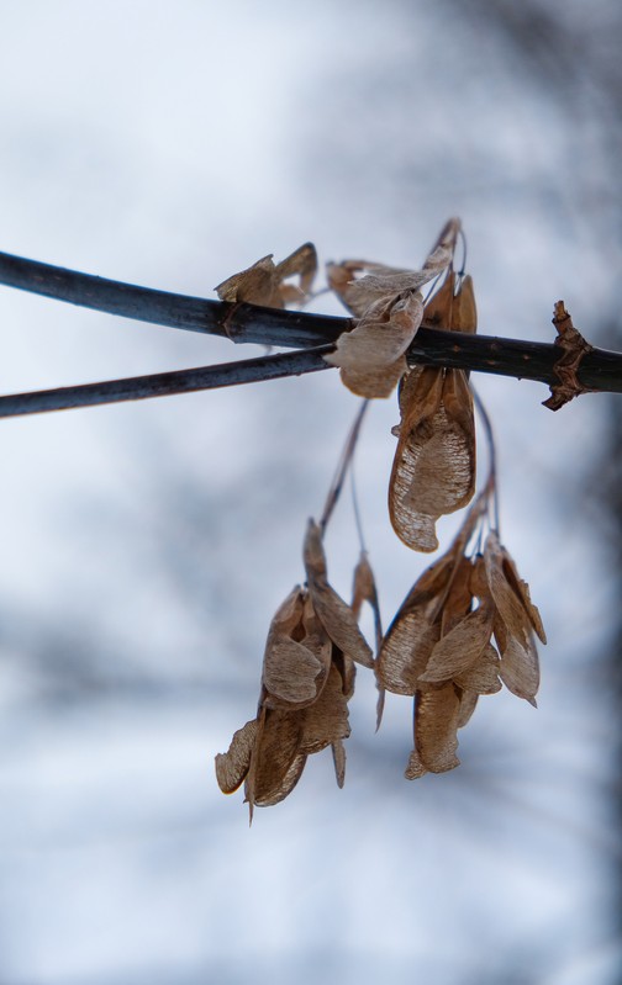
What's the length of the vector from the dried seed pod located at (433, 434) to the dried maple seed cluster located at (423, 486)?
0.7 cm

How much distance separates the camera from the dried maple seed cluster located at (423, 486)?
16.2 cm

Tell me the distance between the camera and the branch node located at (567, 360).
15.1 cm

